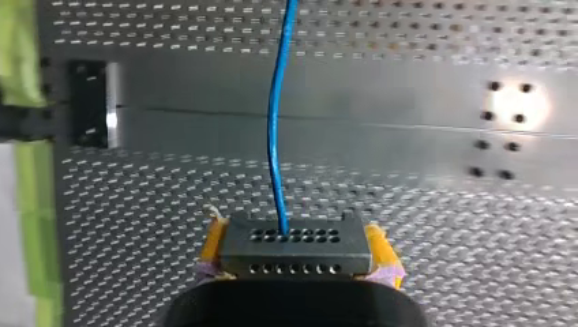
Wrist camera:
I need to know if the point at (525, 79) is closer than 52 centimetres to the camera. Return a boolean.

True

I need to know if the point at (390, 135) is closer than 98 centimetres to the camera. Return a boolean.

True

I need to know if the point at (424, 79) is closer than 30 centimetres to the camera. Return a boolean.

False

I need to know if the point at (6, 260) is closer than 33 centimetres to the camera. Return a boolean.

False

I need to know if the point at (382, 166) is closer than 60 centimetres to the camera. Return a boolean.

True

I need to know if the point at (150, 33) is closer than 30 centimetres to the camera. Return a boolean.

False

